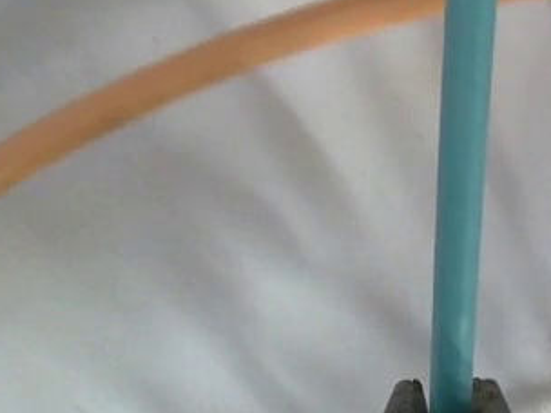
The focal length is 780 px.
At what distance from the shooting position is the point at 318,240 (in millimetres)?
171

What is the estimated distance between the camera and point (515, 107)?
0.543ft

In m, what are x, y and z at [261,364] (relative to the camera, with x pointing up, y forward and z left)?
(-0.036, 0.178, 0.003)

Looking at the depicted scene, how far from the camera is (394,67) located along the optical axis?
0.537 feet

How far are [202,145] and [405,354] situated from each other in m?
0.064

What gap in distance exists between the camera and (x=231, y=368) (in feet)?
0.583

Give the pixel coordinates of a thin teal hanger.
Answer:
(466, 191)

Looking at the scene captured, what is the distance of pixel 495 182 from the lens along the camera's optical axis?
16.9 cm

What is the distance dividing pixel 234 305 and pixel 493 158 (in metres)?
0.065

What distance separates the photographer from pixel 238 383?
0.178 m

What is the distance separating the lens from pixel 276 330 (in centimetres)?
17.6

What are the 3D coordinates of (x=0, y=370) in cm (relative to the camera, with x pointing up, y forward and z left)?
(-3.5, 17.6, 5.6)

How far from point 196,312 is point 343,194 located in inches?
1.59

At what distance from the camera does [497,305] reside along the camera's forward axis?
176mm

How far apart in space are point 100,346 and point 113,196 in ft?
0.107
